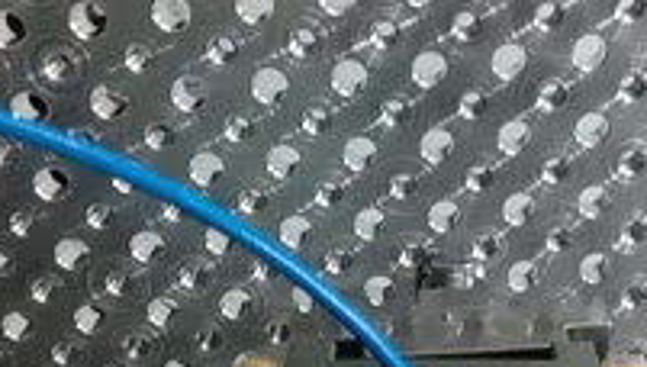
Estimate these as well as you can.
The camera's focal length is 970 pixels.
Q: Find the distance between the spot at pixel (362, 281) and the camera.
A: 266 millimeters.
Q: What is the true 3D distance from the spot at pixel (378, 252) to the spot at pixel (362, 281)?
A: 10 millimeters.
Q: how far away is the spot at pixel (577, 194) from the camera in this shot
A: 253 millimeters.
